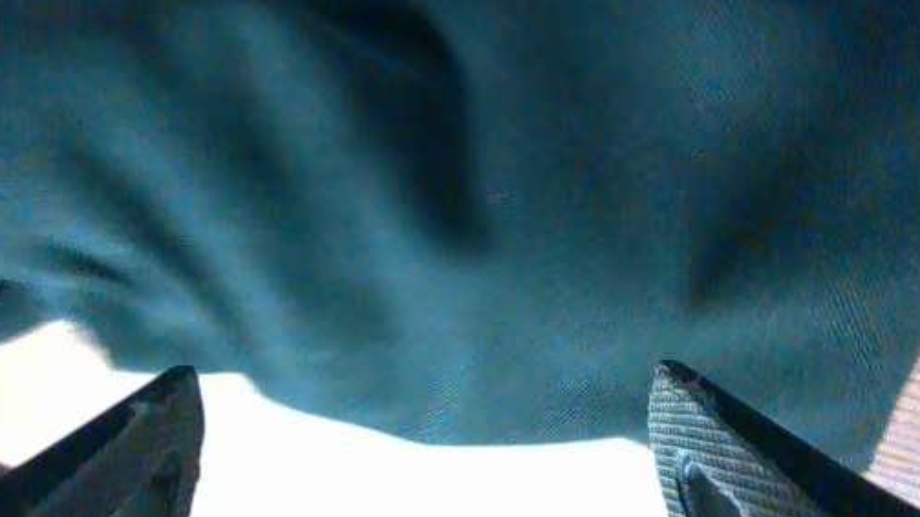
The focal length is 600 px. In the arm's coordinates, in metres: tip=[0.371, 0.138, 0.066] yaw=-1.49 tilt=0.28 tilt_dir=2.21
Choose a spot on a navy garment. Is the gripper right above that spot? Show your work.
Navy garment: pixel (487, 145)
Where the gripper would land: (463, 271)
Gap right in the image: about 0.002 m
Gap up in the image: about 0.023 m
Image right, in the arm's axes = (cos(yaw), sin(yaw)) = (cos(-1.49), sin(-1.49)) = (0.081, -0.997)
Image up, in the arm's axes = (-sin(yaw), cos(yaw)) = (0.997, 0.081)
Move = gap right * image right + gap up * image up = 0.002 * (0.081, -0.997) + 0.023 * (0.997, 0.081) = (0.023, 0.000) m
New position = tip + move = (0.371, 0.138) + (0.023, 0.000) = (0.394, 0.138) m
Distance to move = sqrt(0.023^2 + 0.000^2) = 0.023 m
Lined up (within 0.02 m)? 0.023 >= 0.02, so no
